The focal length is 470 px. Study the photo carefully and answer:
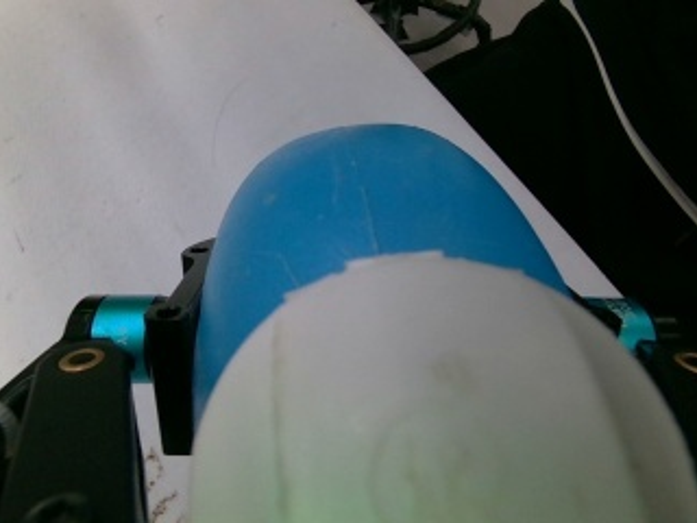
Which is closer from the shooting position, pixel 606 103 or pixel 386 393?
pixel 386 393

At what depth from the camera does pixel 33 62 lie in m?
0.283

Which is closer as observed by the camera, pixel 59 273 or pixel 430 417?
pixel 430 417

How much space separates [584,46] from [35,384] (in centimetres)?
41.1

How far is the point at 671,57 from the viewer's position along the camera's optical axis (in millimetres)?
303

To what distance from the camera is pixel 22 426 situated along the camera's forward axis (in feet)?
0.212

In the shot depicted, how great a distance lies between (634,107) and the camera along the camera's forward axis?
1.080 feet

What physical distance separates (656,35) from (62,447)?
0.379 m

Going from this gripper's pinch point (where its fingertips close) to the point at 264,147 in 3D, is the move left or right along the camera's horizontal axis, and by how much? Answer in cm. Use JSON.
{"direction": "left", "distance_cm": 4.8}

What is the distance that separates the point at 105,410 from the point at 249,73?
240 millimetres

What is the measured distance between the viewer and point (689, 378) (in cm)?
8.2

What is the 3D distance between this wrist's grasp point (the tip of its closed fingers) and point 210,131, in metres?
0.187

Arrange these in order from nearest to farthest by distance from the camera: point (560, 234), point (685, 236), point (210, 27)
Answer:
1. point (560, 234)
2. point (210, 27)
3. point (685, 236)

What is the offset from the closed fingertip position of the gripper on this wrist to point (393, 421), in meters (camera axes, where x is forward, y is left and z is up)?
(-0.054, -0.003, -0.013)

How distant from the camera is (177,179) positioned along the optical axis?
0.256 meters

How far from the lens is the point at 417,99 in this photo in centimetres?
25.9

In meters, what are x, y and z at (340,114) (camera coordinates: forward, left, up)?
(0.259, 0.004, 0.080)

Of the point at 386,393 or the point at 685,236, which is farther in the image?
the point at 685,236

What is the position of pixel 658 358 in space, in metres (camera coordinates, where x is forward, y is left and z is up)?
(0.086, -0.055, -0.017)

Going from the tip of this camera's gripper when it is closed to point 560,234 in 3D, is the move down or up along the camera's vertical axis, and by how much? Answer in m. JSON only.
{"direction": "up", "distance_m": 0.021}

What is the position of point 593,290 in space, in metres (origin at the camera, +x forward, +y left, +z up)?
(0.229, -0.115, -0.014)

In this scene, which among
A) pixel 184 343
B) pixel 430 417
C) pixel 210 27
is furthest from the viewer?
pixel 210 27

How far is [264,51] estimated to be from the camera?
0.272m

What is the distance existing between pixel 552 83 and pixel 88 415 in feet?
1.290

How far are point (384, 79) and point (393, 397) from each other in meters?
0.234

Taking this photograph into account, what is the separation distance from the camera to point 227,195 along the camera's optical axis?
0.826 feet
